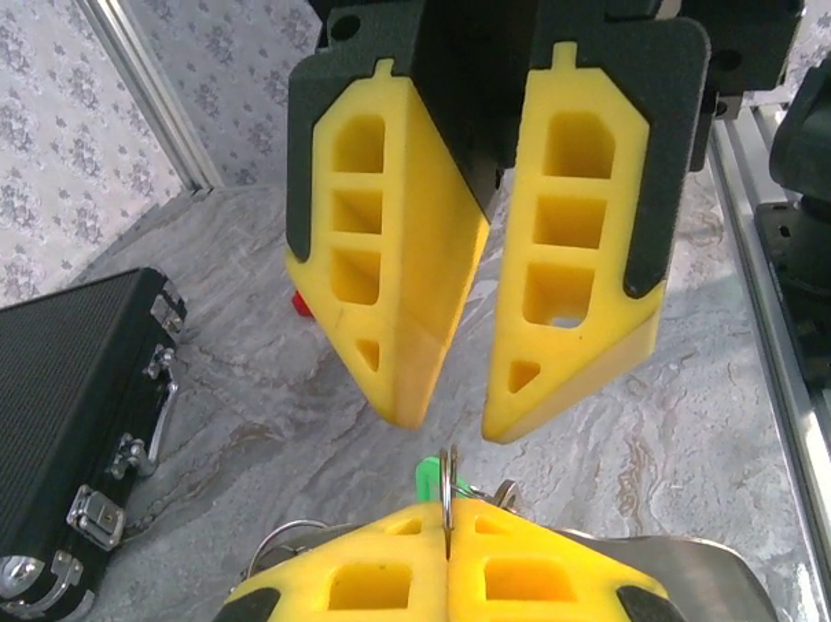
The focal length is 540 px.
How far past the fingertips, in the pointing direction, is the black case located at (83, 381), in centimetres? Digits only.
25.7
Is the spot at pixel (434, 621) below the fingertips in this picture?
yes
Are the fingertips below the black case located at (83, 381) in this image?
yes
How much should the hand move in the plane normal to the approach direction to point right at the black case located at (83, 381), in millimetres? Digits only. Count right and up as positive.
(-257, -125)
